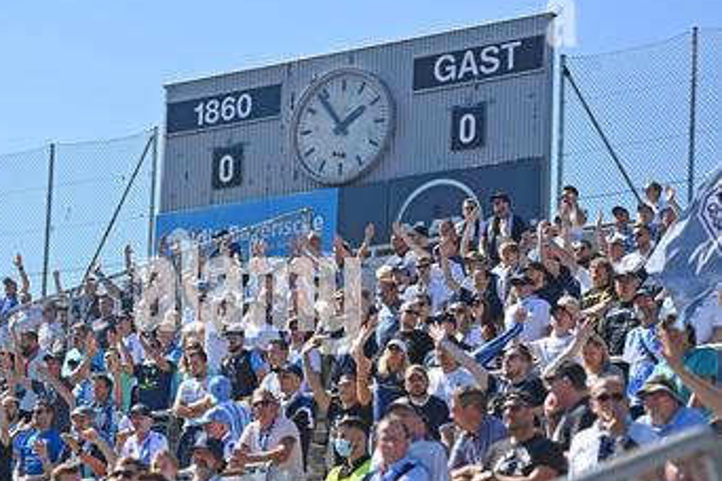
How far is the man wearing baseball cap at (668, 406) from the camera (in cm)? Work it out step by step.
Edges: (650, 378), (699, 426)
Real size ~ 32.8 cm
Size in pixels = sqrt((699 - 650)**2 + (426 - 378)**2) = 69 px
Focal length ~ 1830 px
Distance = focal length * real size / size in pixels = 1830 * 32.8 / 69 = 869.9 cm
